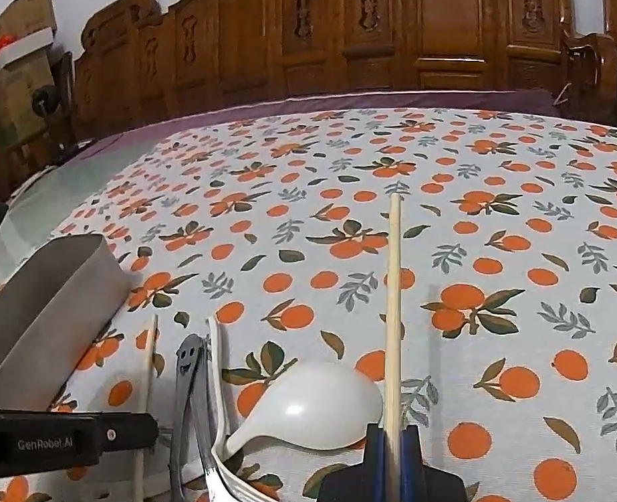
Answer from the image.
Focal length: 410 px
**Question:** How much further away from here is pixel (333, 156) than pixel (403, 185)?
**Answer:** 0.095 m.

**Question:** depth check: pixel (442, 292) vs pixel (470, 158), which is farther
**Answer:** Pixel (470, 158).

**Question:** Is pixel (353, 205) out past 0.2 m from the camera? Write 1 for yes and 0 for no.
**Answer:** 1

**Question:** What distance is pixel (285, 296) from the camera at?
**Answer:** 0.282 m.

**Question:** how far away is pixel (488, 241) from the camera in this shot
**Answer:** 0.286 m.

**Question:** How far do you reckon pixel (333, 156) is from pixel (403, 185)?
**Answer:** 0.123 m.

